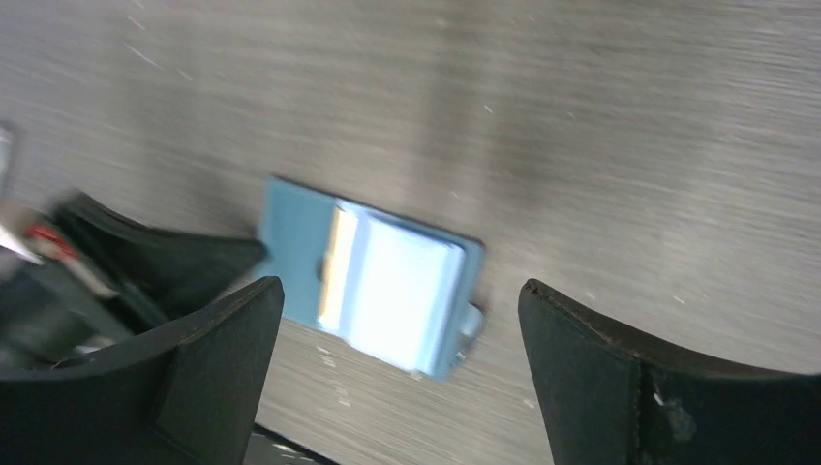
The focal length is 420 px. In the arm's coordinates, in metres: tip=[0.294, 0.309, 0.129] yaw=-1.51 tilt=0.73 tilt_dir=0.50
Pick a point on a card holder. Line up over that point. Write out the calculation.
Card holder: at (290, 242)
Going straight down, the gripper lands at: (468, 225)
Error right in the image ≈ -0.129 m
Error up in the image ≈ -0.021 m
Image right, in the arm's axes = (cos(yaw), sin(yaw)) = (cos(-1.51), sin(-1.51)) = (0.061, -0.998)
Image up, in the arm's axes = (-sin(yaw), cos(yaw)) = (0.998, 0.061)
Move = error right × image right + error up × image up = -0.129 × (0.061, -0.998) + (-0.021) × (0.998, 0.061) = (-0.029, 0.127) m
Target = tip + move = (0.294, 0.309) + (-0.029, 0.127) = (0.265, 0.436) m
Length of the move = √((-0.029)² + 0.127²) = 0.130 m
Lined up already (within 0.02 m)? 0.130 ≥ 0.02, so no
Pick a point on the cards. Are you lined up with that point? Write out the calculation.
Cards: at (397, 287)
Going straight down, the gripper lands at: (468, 225)
Error right in the image ≈ -0.045 m
Error up in the image ≈ -0.043 m
Image right, in the arm's axes = (cos(yaw), sin(yaw)) = (cos(-1.51), sin(-1.51)) = (0.061, -0.998)
Image up, in the arm's axes = (-sin(yaw), cos(yaw)) = (0.998, 0.061)
Move = error right × image right + error up × image up = -0.045 × (0.061, -0.998) + (-0.043) × (0.998, 0.061) = (-0.046, 0.042) m
Target = tip + move = (0.294, 0.309) + (-0.046, 0.042) = (0.248, 0.351) m
Length of the move = √((-0.046)² + 0.042²) = 0.062 m
Lined up (within 0.02 m)? 0.062 ≥ 0.02, so no
